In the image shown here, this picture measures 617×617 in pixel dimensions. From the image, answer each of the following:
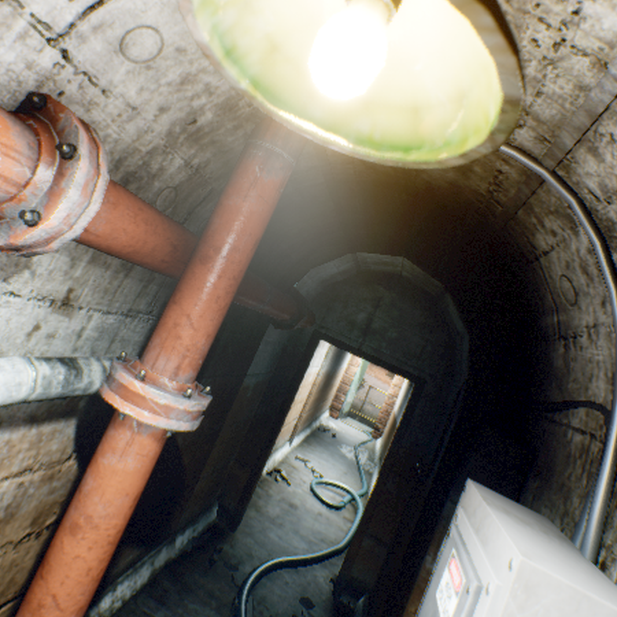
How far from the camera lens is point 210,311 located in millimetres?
1589

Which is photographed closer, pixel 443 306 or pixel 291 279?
pixel 291 279

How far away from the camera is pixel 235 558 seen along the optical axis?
4299mm

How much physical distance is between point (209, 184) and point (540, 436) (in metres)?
1.67

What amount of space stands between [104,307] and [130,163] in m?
0.60

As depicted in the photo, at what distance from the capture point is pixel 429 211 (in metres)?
2.44

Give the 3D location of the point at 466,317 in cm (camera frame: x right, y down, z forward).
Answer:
(123, 5, 351)

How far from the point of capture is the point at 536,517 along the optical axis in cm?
136

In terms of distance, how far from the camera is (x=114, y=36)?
1.02 m

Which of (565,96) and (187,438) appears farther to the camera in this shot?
(187,438)

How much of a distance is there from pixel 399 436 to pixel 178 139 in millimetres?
3820

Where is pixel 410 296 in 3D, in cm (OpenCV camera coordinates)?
(107, -15, 469)

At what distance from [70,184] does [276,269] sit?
7.74 ft

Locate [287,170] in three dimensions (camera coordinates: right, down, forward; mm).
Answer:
(-84, -539, 1641)

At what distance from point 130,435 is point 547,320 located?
5.45ft

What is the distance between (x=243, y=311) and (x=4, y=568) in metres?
1.83

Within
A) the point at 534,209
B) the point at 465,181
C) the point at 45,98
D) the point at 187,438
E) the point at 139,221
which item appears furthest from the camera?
the point at 187,438

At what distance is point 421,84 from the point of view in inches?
26.9

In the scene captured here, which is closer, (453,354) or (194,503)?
(194,503)

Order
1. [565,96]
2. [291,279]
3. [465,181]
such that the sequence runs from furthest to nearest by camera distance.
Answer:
[291,279] → [465,181] → [565,96]

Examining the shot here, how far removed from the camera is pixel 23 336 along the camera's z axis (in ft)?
4.55

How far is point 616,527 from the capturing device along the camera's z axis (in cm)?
117

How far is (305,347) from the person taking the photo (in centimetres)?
483
